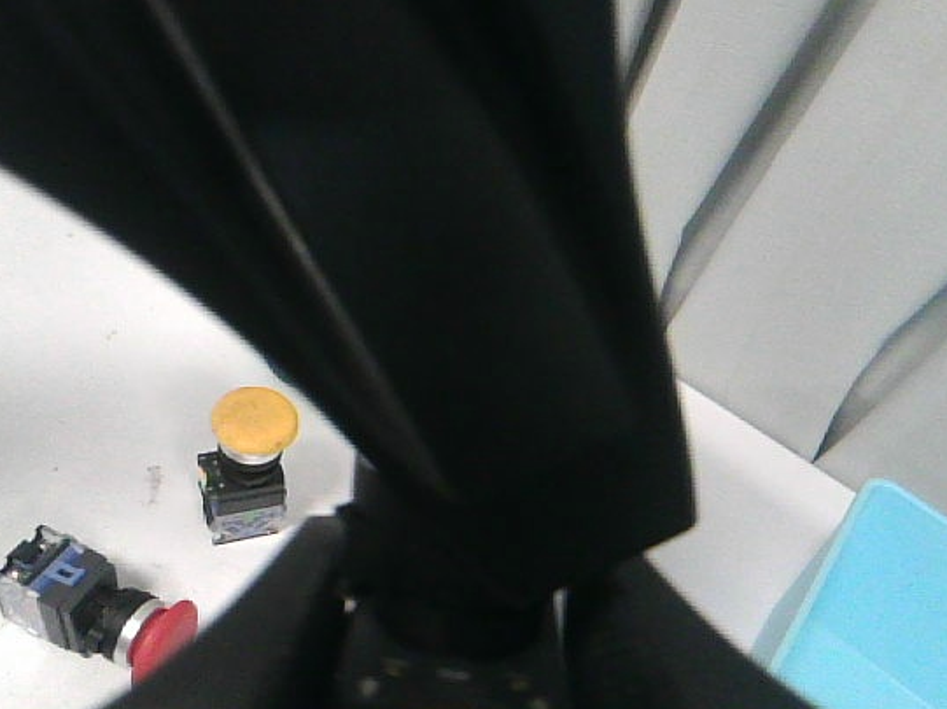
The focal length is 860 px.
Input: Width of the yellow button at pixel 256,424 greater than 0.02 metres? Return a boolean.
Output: True
